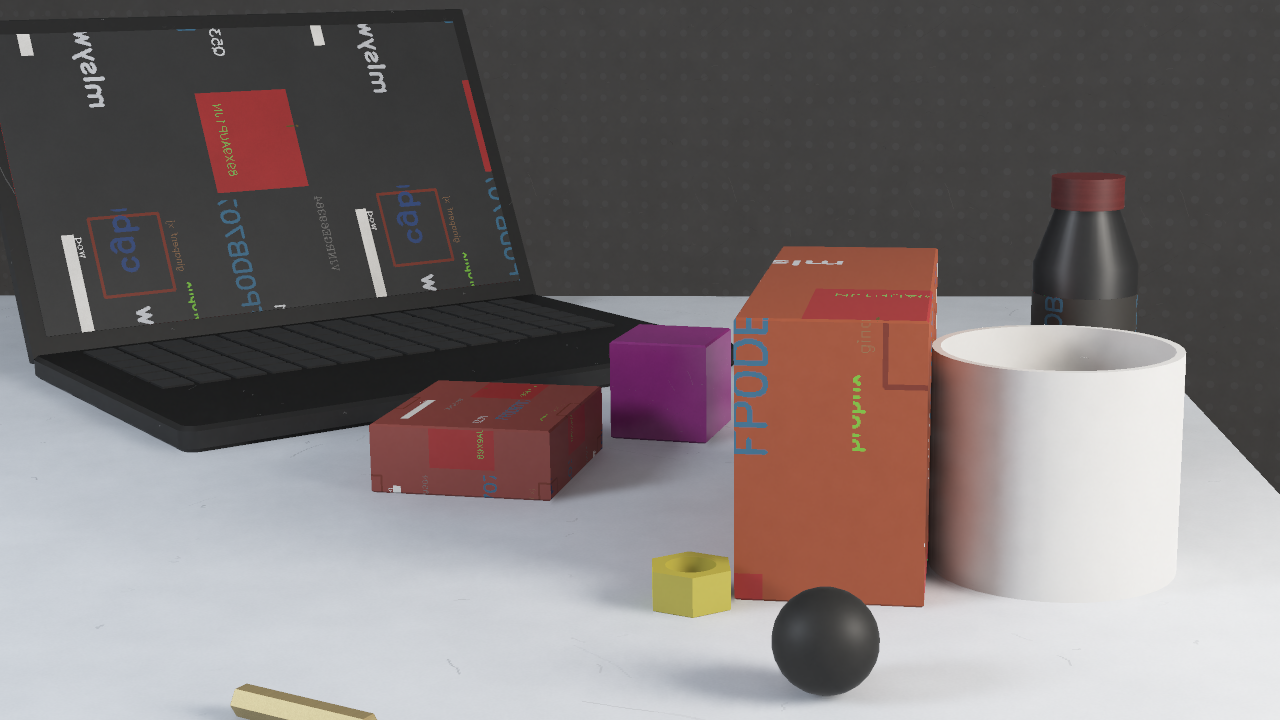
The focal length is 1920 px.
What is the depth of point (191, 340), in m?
1.038
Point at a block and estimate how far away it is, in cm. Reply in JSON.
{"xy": [670, 383], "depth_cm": 85.1}
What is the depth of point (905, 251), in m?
0.762
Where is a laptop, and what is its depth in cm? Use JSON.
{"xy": [268, 222], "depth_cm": 109.8}
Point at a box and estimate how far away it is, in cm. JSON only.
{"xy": [835, 425], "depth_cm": 62.4}
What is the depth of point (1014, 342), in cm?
70.0
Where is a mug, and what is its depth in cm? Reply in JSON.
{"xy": [1055, 461], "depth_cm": 62.6}
